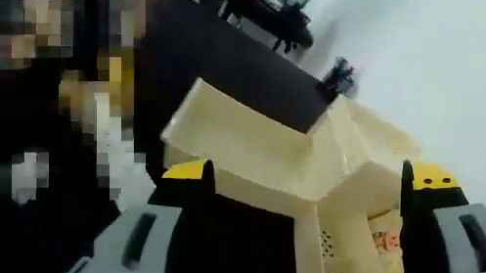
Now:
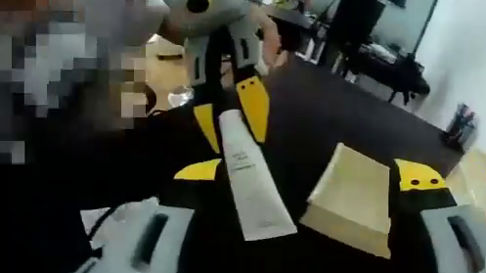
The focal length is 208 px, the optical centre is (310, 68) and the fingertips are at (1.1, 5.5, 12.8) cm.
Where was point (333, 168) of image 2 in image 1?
[190, 105]
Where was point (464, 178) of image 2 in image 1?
[332, 127]
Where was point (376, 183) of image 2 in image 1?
[242, 126]
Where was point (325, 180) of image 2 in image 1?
[180, 117]
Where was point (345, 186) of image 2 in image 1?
[208, 128]
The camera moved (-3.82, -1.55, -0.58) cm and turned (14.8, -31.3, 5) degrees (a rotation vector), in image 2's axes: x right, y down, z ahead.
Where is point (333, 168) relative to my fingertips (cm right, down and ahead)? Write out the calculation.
Same point in image 1: (190, 105)
Lens distortion: too large to triangulate
Estimated depth ≈ 24.5 cm
Right of the camera ≈ 3.0 cm
Down from the camera ≈ 13.0 cm
Offset = (right, down, depth) − fingertips = (3.0, 13.0, 24.5) − (1.1, 5.5, 12.8) = (1.9, 7.5, 11.7) cm
Is that point where the fingertips would close? no
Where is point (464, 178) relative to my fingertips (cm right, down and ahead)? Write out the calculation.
Same point in image 1: (332, 127)
Lens distortion: too large to triangulate
Estimated depth ≈ 19.8 cm
Right of the camera ≈ 21.6 cm
Down from the camera ≈ 15.4 cm
Offset = (right, down, depth) − fingertips = (21.6, 15.4, 19.8) − (1.1, 5.5, 12.8) = (20.5, 9.9, 7.0) cm
Is that point where the fingertips would close? no
